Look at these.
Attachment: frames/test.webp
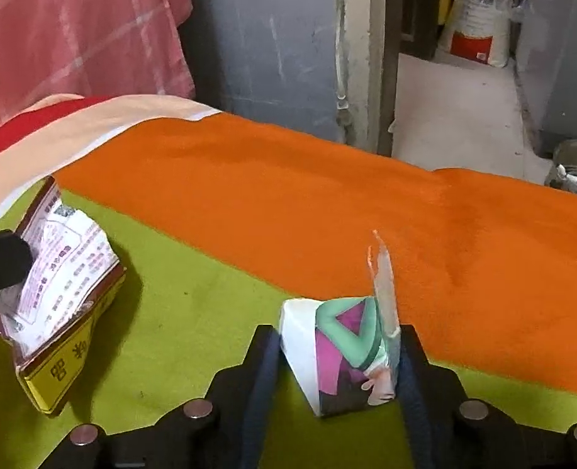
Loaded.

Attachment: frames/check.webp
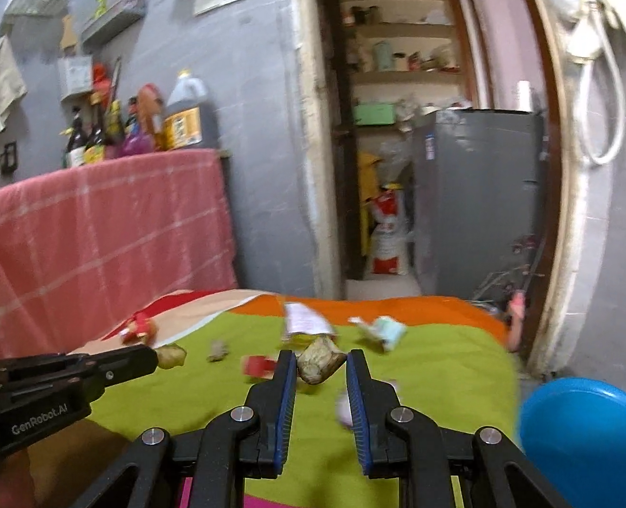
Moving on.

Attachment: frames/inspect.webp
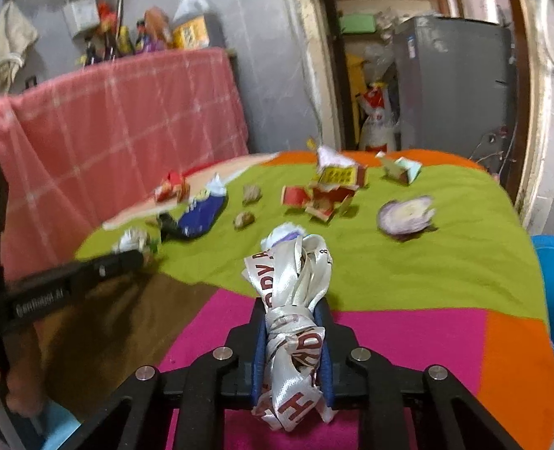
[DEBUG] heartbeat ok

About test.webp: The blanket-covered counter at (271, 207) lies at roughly one hundred fifty-five millimetres from the camera.
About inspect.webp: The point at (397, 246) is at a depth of one hundred sixty-eight millimetres.
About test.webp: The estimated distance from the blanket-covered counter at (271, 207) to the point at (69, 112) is two hundred one millimetres.
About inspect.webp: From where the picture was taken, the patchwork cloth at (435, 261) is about one hundred forty millimetres away.
